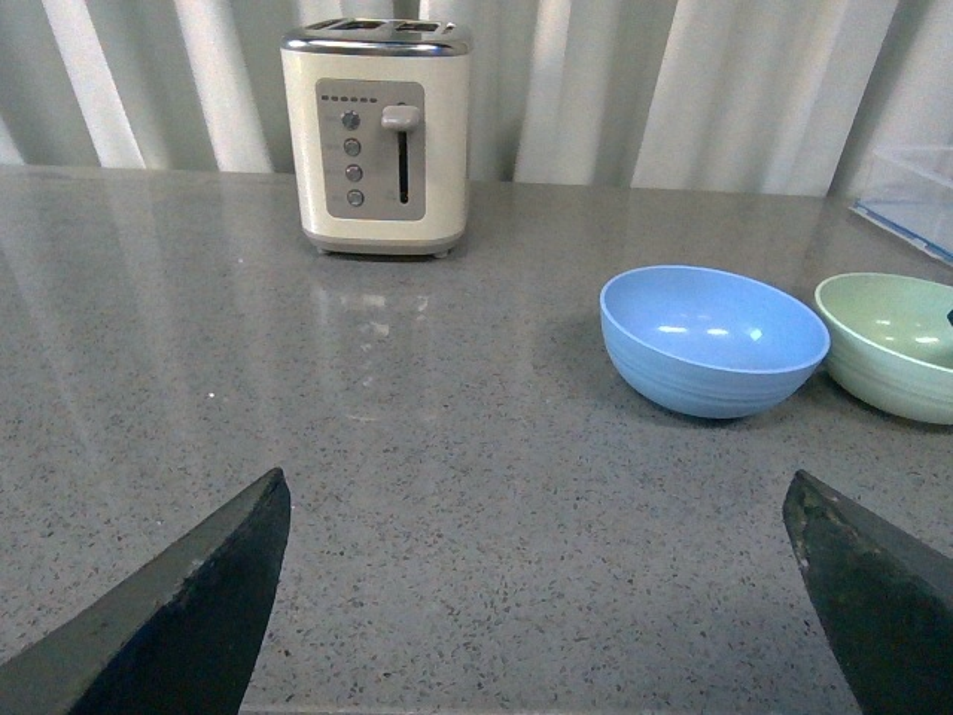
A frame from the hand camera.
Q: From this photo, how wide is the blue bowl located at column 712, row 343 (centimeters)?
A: 11.4
